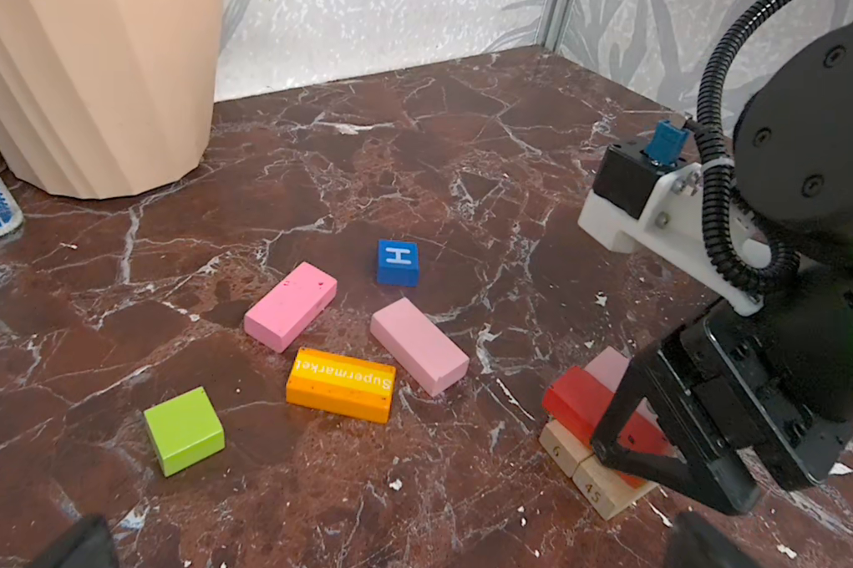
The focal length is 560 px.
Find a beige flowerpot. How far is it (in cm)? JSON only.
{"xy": [78, 23], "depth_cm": 34.1}
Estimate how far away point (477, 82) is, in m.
0.733
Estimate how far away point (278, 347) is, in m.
0.341
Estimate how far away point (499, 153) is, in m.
0.586
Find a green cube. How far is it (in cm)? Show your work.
Pixel: (185, 427)
Edges: (171, 399), (197, 461)
Size in pixels = sqrt((197 - 171)^2 + (461 - 399)^2) = 67 px
True size: about 3.2 cm
Distance = focal length * true size / size in pixels = 560 * 3.2 / 67 = 26.7 cm
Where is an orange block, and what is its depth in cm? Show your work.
Pixel: (346, 385)
Edges: (290, 374), (391, 395)
Size in pixels = sqrt((391 - 290)^2 + (395 - 374)^2) = 103 px
True size: about 5.8 cm
Distance = focal length * true size / size in pixels = 560 * 5.8 / 103 = 31.5 cm
